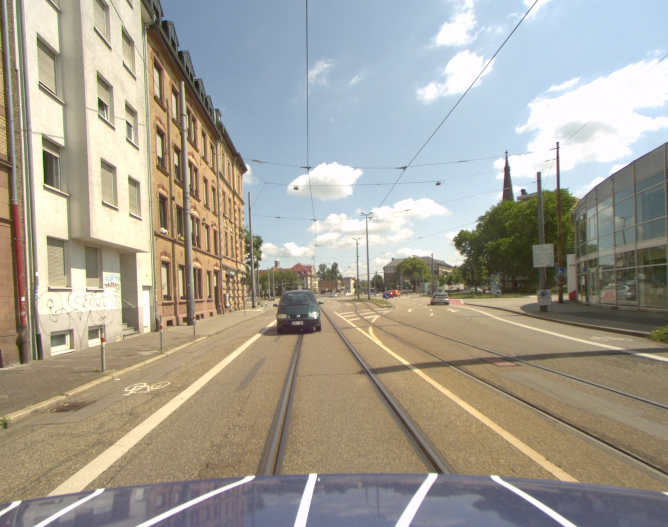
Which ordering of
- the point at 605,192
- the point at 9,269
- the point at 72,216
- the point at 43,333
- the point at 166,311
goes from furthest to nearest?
the point at 605,192 → the point at 166,311 → the point at 72,216 → the point at 43,333 → the point at 9,269

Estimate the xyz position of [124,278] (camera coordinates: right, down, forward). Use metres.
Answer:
(-8.68, 0.67, 14.10)

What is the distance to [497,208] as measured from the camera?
79.0m

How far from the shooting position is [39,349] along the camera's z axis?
28.2ft

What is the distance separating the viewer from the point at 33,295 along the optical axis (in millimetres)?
8511

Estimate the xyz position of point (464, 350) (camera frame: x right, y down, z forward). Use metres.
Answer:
(3.36, 2.30, 9.32)

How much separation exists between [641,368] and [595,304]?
18.6 m

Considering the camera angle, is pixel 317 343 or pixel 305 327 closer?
pixel 317 343

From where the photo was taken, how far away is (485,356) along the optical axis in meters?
8.33

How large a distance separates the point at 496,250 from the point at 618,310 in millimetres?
57053

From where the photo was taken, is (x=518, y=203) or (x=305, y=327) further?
(x=518, y=203)

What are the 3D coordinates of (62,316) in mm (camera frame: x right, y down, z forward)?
(-7829, 1514, 9597)

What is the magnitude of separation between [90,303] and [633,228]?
25.0 m

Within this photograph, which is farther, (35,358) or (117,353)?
(117,353)

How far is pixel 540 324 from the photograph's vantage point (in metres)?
15.4

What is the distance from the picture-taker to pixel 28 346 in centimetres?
833

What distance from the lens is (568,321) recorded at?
15.5 metres

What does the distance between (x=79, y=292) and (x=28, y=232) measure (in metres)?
2.49

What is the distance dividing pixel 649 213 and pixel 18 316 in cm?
2642

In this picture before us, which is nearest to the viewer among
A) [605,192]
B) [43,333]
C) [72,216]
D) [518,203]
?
[43,333]

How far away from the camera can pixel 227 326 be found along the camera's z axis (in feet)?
59.6

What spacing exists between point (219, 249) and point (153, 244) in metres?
12.1

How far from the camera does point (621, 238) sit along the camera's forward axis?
1969cm
